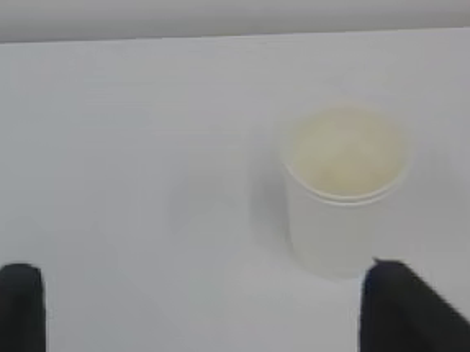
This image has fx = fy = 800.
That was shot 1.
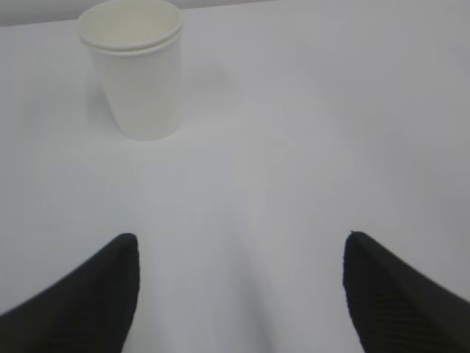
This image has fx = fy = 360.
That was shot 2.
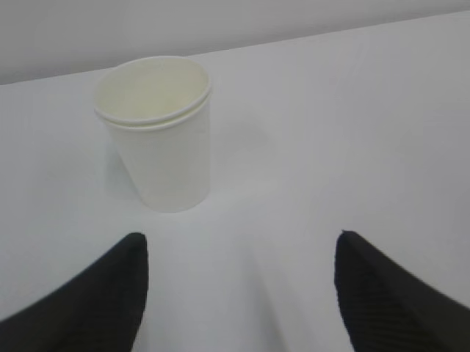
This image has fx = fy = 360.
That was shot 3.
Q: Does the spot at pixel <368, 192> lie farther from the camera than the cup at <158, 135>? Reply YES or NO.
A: YES
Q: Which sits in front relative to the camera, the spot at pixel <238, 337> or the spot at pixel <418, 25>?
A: spot at pixel <238, 337>
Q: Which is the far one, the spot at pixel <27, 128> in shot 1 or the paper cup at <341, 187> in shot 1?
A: spot at pixel <27, 128> in shot 1
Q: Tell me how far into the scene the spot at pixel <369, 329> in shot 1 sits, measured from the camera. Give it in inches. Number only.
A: 4.5
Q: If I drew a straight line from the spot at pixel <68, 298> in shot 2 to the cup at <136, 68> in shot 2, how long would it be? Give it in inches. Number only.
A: 7.5
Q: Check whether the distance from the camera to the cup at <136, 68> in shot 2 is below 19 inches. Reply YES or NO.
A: YES
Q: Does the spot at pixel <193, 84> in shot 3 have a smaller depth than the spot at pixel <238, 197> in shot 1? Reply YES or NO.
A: YES
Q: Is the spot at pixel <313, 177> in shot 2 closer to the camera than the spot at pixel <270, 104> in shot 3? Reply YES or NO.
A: YES
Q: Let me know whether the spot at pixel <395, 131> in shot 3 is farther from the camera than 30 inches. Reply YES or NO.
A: NO
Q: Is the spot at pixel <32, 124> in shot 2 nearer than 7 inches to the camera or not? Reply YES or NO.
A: NO
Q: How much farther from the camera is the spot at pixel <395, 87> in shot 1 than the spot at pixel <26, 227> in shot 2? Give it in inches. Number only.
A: 14.4
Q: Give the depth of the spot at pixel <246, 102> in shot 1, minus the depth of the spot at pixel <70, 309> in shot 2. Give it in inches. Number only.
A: 20.2
